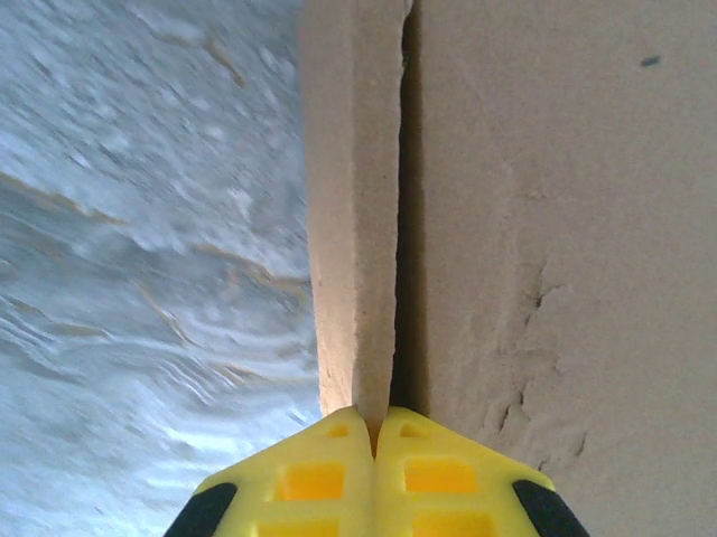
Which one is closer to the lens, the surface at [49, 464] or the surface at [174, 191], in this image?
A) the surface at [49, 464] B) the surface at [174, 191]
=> B
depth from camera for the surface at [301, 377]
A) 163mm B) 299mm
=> A
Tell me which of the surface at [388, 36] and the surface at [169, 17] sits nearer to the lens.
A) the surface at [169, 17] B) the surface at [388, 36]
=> B
